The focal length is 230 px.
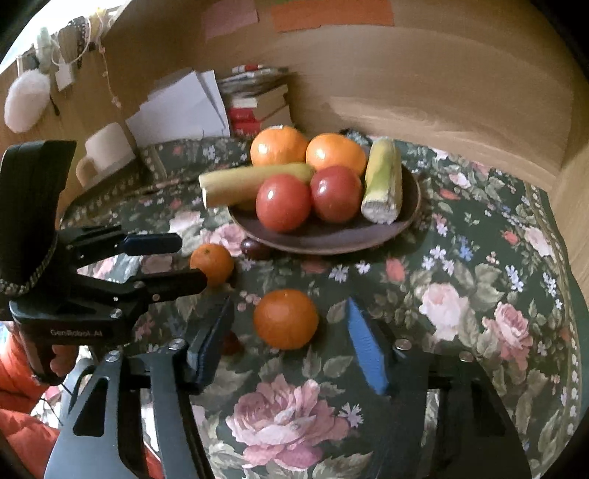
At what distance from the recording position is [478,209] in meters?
0.18

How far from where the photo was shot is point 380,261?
0.541ft

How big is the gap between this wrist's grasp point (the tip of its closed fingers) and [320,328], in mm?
26

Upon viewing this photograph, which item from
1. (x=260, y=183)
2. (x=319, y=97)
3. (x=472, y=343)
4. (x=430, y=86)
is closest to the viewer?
(x=472, y=343)

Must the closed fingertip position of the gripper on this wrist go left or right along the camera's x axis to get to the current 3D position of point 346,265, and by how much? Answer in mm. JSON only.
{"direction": "right", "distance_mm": 42}

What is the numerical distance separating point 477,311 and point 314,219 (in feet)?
0.52

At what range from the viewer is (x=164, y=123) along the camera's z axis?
347mm

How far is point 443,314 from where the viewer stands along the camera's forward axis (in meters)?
0.12

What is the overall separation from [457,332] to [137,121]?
57.6 centimetres

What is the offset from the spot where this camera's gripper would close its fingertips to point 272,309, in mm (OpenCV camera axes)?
(-9, -2, -13)

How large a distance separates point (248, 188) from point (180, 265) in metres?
0.09

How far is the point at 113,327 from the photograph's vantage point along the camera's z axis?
81mm

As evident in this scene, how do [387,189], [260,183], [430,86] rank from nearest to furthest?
1. [387,189]
2. [260,183]
3. [430,86]

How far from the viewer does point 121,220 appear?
24.8 centimetres

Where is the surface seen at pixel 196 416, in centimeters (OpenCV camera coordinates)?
(-5.4, 10.2, 9.7)

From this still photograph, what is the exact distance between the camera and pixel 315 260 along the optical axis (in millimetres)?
175

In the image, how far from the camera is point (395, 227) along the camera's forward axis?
0.534 feet

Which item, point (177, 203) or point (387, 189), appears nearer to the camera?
point (387, 189)

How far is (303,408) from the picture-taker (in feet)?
0.33

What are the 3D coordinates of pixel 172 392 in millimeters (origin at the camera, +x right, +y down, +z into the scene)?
(-34, 43, 50)

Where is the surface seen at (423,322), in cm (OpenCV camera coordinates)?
(8.9, 5.1, 12.4)

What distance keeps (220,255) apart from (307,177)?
10.6 centimetres

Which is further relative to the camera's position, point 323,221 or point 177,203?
point 177,203

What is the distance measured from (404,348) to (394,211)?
0.371 ft

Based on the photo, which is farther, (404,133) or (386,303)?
(404,133)

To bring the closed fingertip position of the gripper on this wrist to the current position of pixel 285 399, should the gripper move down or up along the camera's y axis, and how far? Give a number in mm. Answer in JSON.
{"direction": "down", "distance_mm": 50}

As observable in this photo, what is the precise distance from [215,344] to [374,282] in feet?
0.38
